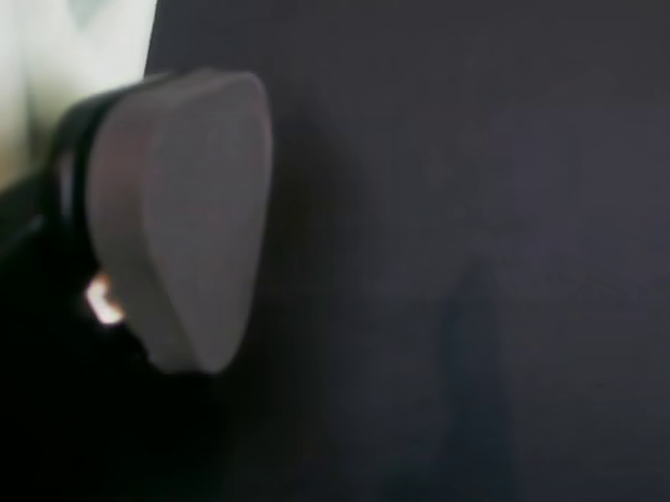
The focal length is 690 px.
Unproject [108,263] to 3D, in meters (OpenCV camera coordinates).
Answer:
(-0.021, 0.001, 0.075)

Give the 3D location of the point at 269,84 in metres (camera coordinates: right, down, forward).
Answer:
(-0.018, -0.050, 0.210)

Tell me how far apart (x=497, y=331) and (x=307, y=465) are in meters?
0.069

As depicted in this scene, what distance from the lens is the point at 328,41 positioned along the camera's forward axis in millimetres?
210

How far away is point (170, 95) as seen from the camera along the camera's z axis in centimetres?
7.9

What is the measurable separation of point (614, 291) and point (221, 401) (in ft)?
0.417

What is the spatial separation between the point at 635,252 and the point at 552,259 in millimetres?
30

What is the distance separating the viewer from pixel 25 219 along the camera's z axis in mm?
75

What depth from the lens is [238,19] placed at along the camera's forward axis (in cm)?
20.9

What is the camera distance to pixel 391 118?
0.698 ft

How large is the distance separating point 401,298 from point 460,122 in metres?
0.059

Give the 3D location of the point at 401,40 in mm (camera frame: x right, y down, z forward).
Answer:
(21, -66, 212)

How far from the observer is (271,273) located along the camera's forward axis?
0.212 meters

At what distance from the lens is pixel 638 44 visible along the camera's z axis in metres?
0.216

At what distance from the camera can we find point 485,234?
0.216 metres

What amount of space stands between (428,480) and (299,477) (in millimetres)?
39

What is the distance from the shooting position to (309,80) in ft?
0.692

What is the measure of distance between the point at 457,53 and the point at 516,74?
0.021 meters
